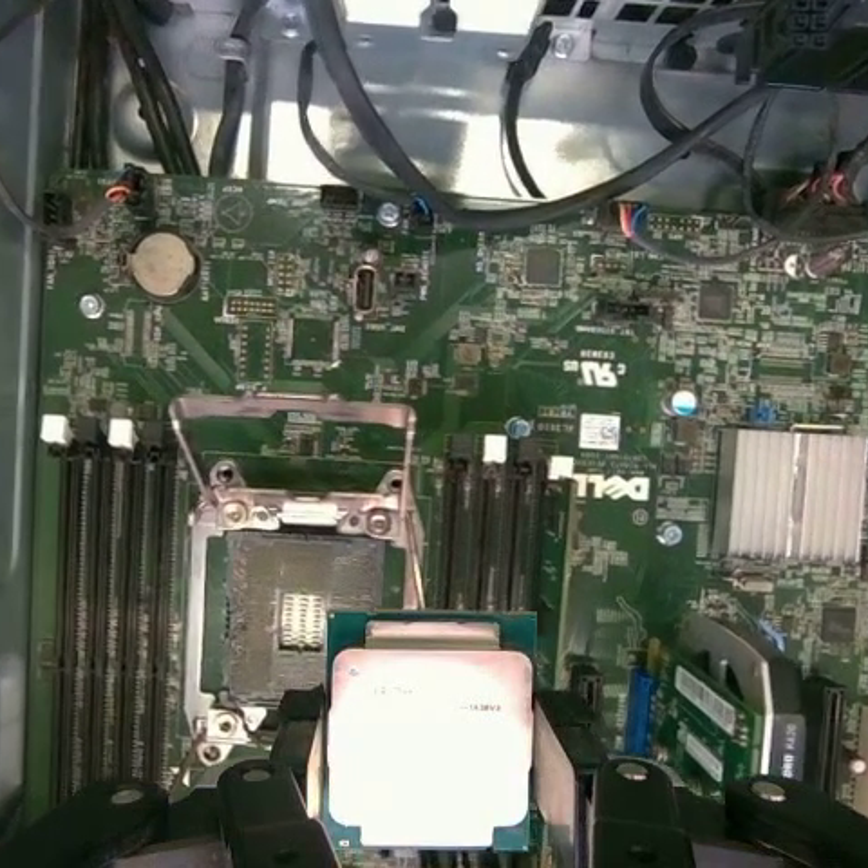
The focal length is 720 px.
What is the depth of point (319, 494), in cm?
23.4
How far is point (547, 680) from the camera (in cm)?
24.2
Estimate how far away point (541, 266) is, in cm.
23.7
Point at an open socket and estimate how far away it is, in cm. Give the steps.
Position in the image: (295, 613)
Endpoints: (188, 580), (420, 570)
Apparent size = √((420 - 188)² + (580 - 570)²) = 232 px
Physical size ≈ 7.7 cm
Depth = focal length · physical size / apparent size = 720 · 7.7 / 232 = 23.9 cm
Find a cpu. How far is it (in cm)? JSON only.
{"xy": [429, 745], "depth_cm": 14.5}
